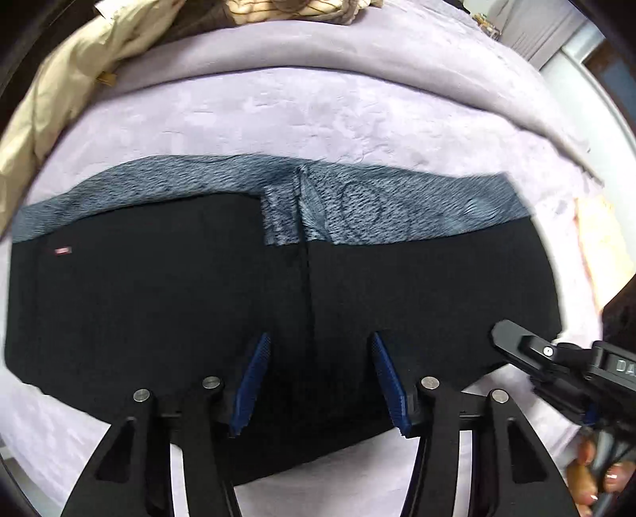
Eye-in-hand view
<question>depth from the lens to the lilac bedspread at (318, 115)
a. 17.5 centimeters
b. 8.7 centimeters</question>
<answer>a</answer>
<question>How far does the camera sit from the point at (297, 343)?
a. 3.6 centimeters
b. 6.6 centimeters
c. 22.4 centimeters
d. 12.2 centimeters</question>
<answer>d</answer>
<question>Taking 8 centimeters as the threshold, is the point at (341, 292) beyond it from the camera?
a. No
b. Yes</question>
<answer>b</answer>
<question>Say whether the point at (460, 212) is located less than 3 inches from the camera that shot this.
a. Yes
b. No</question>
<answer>b</answer>
